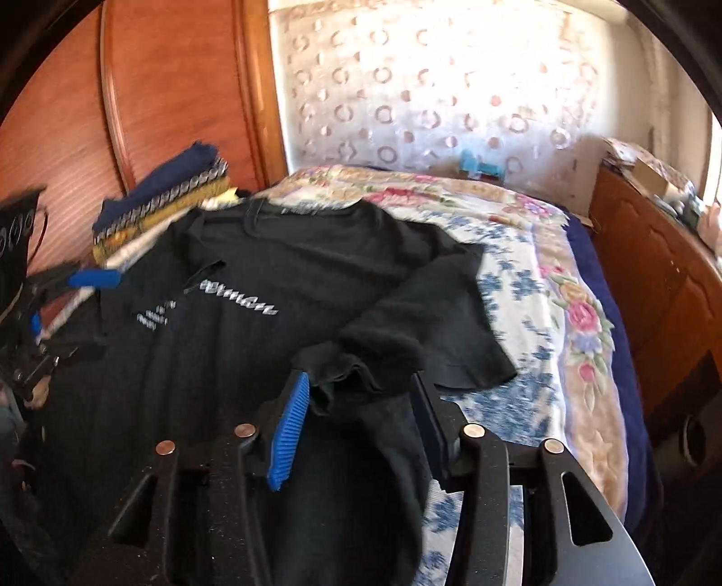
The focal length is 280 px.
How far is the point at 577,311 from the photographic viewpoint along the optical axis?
567 mm

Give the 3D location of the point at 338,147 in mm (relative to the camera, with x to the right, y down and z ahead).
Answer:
(-164, -1272, 1945)

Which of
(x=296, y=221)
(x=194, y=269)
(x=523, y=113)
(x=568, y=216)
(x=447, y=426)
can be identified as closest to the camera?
(x=447, y=426)

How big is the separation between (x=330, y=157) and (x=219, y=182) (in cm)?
187.5

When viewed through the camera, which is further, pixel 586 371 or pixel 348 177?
pixel 348 177

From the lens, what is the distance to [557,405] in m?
0.164

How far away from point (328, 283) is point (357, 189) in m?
1.049

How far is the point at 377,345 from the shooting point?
0.197 m

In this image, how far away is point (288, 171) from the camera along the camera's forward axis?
7.320 feet

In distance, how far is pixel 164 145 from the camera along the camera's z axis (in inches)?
28.28

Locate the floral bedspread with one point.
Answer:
(542,280)

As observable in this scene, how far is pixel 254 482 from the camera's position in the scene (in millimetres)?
61

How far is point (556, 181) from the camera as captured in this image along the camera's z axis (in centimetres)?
141.3

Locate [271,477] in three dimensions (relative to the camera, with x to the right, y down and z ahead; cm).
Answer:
(-2.3, 4.5, 6.3)

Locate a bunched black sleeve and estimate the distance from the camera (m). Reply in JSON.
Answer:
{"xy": [388, 356], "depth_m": 0.194}

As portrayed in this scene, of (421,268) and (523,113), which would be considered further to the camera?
(523,113)

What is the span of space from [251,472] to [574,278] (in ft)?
3.026

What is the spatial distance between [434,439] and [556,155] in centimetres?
205.4

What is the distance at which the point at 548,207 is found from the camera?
106.0 centimetres
